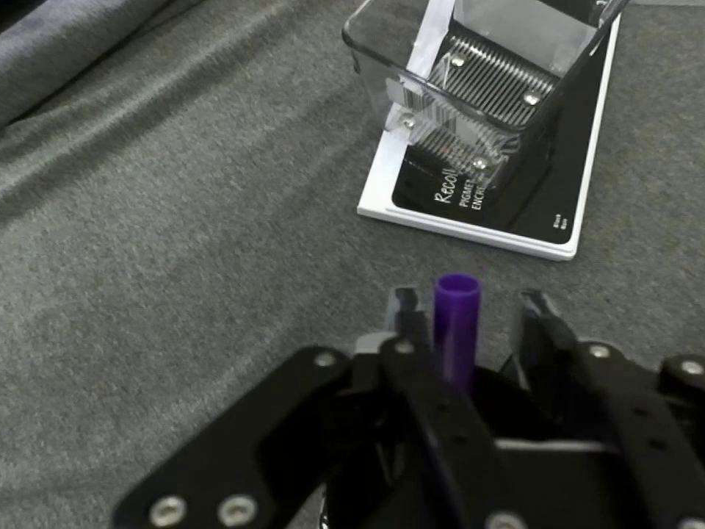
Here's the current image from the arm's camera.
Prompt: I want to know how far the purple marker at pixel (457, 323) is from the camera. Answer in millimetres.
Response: 157 millimetres

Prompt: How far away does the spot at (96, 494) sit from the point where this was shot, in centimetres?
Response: 28.5 centimetres

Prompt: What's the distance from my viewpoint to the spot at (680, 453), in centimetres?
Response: 8.3 centimetres

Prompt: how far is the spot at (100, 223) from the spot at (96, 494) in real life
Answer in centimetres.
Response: 15.8 centimetres

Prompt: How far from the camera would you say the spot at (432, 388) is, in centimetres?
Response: 10.2 centimetres

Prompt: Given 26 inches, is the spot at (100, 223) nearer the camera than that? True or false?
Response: true

